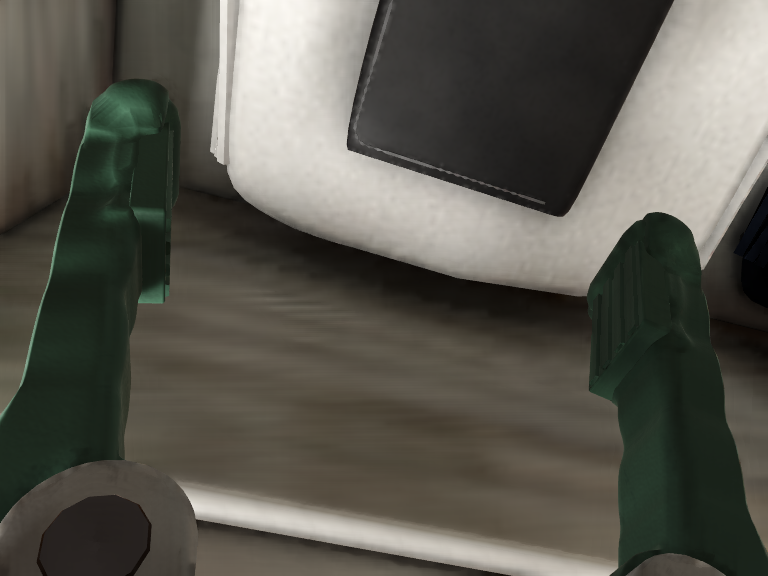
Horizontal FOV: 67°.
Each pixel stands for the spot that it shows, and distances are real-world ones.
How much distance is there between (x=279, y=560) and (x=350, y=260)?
16.5cm

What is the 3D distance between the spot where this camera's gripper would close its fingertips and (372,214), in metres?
0.105

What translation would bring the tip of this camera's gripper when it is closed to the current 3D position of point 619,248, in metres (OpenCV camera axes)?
(0.049, 0.011, -0.002)

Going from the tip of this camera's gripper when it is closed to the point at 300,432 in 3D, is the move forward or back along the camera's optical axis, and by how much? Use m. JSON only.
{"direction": "forward", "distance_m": 0.033}

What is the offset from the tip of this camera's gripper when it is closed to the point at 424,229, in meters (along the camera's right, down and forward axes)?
(0.012, -0.004, 0.102)

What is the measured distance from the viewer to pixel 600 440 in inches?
8.01

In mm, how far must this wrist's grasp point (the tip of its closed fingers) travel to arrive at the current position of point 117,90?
63

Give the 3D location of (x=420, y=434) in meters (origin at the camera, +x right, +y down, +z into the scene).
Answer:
(0.011, 0.046, 0.180)

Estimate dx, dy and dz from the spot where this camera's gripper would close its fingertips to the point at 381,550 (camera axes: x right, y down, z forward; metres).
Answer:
(-0.005, 0.087, 0.012)

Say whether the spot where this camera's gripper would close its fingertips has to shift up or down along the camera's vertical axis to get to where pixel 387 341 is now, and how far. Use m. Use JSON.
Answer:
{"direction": "down", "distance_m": 0.041}

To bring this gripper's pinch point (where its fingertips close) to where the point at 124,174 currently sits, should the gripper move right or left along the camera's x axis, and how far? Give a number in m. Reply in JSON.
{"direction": "left", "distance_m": 0.049}

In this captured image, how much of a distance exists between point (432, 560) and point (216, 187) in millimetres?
230

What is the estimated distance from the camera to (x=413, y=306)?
258mm

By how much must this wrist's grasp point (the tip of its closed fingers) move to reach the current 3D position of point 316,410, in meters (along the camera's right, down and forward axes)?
(-0.026, 0.058, 0.043)

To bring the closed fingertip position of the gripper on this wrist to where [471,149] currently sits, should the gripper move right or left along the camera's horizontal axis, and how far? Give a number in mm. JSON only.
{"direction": "right", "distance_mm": 27}

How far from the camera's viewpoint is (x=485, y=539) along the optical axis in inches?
5.90

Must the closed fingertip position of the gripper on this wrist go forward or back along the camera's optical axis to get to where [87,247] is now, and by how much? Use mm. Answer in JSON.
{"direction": "back", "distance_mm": 50}

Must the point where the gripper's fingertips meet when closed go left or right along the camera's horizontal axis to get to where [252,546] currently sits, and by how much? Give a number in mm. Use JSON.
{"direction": "left", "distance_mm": 37}

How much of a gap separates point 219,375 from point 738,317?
31.6 cm

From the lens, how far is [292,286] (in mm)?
244
